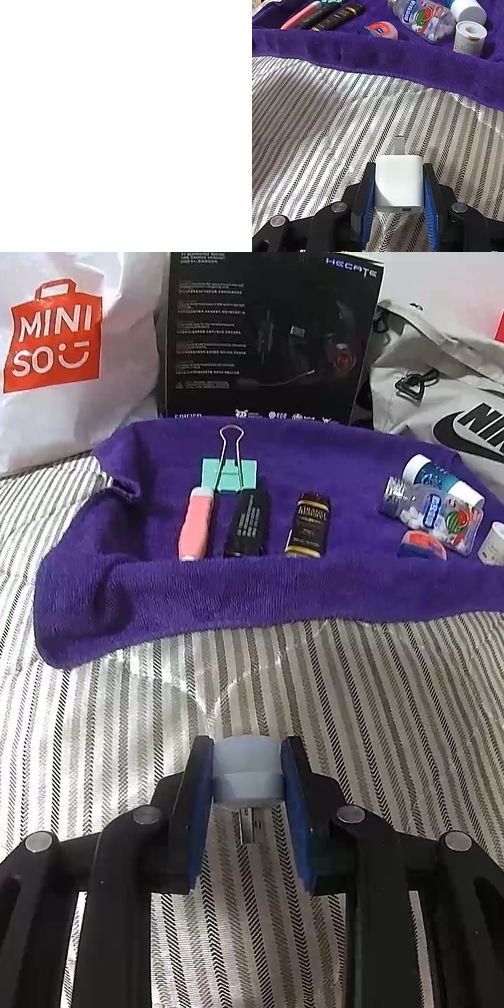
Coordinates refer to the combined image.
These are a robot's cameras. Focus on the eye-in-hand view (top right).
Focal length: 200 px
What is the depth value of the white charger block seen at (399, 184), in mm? It's roughly 99 millimeters from the lens.
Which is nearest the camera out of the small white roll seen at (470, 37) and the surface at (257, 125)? That would be the small white roll seen at (470, 37).
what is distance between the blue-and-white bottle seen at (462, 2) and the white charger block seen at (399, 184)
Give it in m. That's roughly 0.195 meters.
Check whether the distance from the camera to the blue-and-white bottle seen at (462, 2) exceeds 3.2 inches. Yep.
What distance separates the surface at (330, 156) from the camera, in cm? 15.2 centimeters or so.
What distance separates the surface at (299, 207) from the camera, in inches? Estimated at 5.2 inches.
